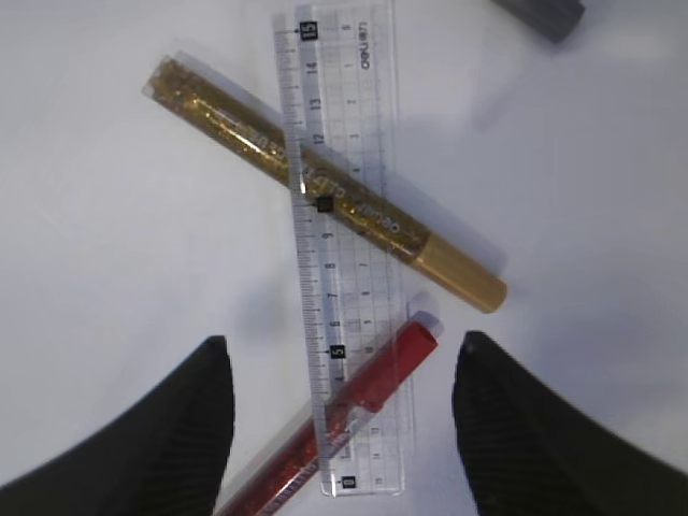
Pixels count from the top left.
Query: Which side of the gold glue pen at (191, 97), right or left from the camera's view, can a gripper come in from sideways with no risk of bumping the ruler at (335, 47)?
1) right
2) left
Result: 2)
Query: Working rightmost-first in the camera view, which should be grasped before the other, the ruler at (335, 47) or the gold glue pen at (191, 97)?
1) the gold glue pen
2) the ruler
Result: 2)
